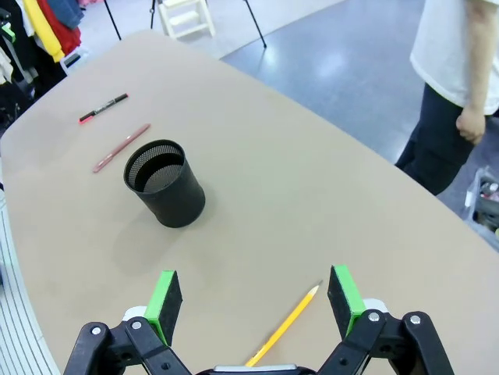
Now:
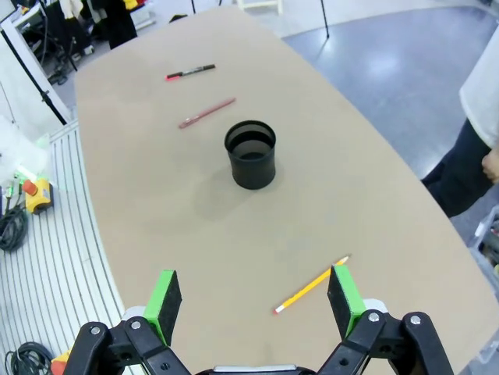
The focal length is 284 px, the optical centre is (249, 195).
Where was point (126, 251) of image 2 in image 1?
[58, 327]
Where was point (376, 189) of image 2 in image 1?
[337, 188]
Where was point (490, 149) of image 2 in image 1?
[461, 108]
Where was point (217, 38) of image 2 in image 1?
[130, 66]
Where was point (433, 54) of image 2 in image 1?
[376, 37]
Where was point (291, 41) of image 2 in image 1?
[229, 59]
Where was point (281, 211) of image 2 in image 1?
[220, 246]
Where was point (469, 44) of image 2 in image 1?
[410, 19]
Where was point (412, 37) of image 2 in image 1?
[351, 26]
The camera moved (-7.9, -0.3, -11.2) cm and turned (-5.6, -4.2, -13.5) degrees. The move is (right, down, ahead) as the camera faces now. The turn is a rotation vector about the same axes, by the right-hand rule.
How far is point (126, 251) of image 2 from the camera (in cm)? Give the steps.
Match in image 1: (58, 327)
Lens distortion: too large to triangulate
Depth by eye ≈ 48.2 cm
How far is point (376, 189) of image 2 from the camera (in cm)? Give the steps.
Match in image 1: (337, 188)
Lens distortion: too large to triangulate
Depth by eye ≈ 49.9 cm
